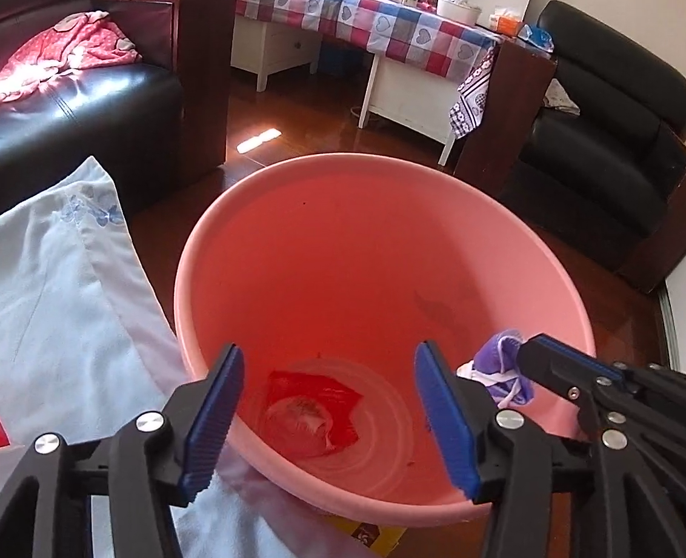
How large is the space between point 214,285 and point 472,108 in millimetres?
1130

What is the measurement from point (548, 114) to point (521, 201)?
31.8 cm

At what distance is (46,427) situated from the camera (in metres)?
0.13

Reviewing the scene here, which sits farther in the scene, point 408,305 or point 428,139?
point 428,139

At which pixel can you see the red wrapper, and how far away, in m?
[314, 411], 0.324 m

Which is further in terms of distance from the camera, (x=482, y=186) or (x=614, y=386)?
(x=482, y=186)

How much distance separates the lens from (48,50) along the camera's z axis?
61.5 centimetres

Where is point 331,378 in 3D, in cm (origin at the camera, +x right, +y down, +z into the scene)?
(-1.1, 9.7, 35.7)

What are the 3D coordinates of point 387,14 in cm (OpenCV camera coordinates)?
(15.9, -88.9, 103.1)

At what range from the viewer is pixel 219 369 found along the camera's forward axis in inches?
3.91

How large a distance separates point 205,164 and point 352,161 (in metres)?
0.88

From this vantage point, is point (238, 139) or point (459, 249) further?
point (238, 139)

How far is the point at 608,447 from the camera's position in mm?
65

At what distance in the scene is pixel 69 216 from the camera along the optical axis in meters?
0.20

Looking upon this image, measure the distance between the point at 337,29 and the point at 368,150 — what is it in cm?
48.3

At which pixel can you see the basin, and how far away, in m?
(548, 268), 0.218 m

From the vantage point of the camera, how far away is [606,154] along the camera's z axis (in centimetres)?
93.9

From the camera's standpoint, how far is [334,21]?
3.726ft

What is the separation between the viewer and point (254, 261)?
0.738ft
